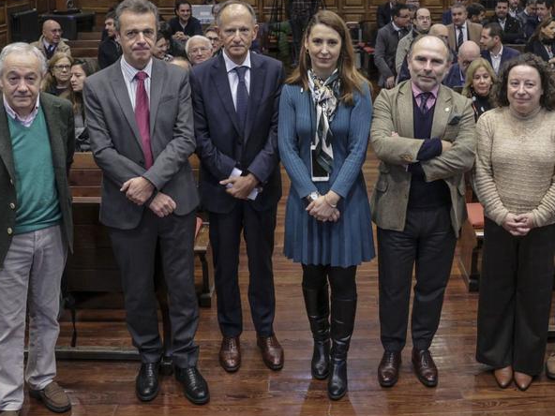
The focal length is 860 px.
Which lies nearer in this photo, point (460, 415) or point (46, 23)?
point (460, 415)

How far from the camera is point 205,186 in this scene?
11.1 feet

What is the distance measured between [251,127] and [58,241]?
0.83m

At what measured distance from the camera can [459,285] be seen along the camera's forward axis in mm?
4468

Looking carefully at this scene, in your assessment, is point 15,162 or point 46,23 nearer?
point 15,162

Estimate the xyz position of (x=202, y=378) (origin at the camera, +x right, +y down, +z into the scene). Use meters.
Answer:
(-0.30, 0.68, 3.44)

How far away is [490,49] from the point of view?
6687mm

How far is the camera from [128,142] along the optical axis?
10.3 ft

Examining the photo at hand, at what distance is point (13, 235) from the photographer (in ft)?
9.96

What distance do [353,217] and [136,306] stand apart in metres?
0.91

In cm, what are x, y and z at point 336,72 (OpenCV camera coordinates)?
(22, -50, 314)

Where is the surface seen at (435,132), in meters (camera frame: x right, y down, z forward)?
(0.58, -0.28, 3.12)

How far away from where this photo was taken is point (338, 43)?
3084 mm

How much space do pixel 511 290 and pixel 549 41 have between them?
16.8 ft

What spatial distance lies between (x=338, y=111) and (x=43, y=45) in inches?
207

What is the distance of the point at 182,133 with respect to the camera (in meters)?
3.19

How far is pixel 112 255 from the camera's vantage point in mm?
3660

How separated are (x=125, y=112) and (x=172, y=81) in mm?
218

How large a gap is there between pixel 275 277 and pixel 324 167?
155cm

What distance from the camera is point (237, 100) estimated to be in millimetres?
3279
